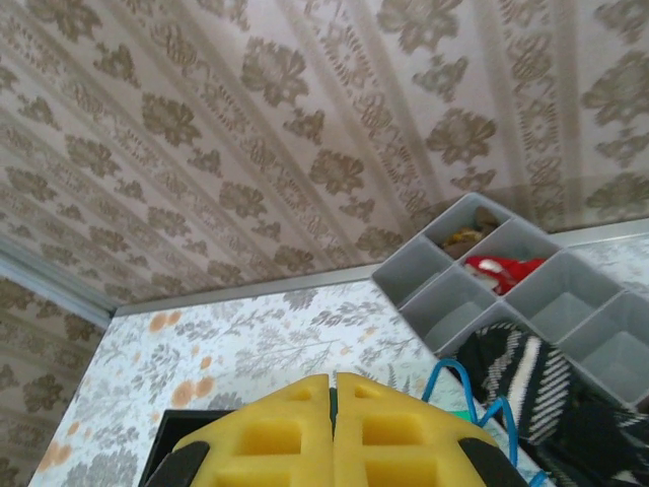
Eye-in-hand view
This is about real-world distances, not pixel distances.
The direct distance between point x=181, y=403 and point x=587, y=224 works out to 0.595 m.
Point x=161, y=171 appears at a camera distance of 0.502 m.
Ranking point x=183, y=259 and point x=413, y=231 by depth, the farther comes out as point x=183, y=259.
In this image, the depth of point x=34, y=259 is roughly 0.722 m.
In the real scene, point x=183, y=259 and point x=161, y=171 are separated by 0.203 m, point to point.
Between point x=181, y=403 and point x=543, y=279, the one closer to the camera is point x=543, y=279.
